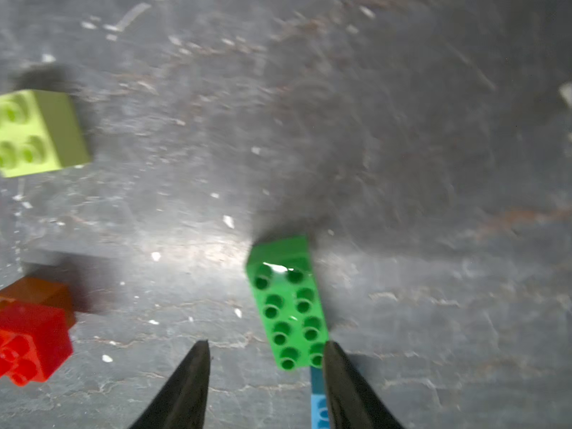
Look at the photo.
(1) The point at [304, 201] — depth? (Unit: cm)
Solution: 12 cm
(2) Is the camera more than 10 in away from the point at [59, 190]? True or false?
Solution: False
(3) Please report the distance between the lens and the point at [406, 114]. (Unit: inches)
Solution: 4 in
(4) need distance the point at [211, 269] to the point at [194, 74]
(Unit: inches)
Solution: 4 in
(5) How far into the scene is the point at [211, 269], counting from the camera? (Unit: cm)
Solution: 14 cm
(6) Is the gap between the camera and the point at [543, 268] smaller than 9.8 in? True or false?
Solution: True
